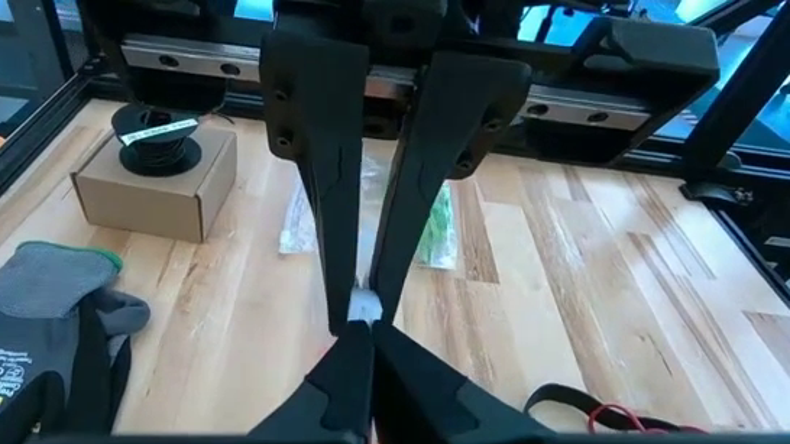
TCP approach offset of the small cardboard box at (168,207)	11 inches
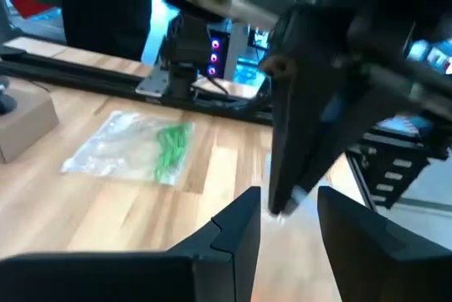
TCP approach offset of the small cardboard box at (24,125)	10 inches
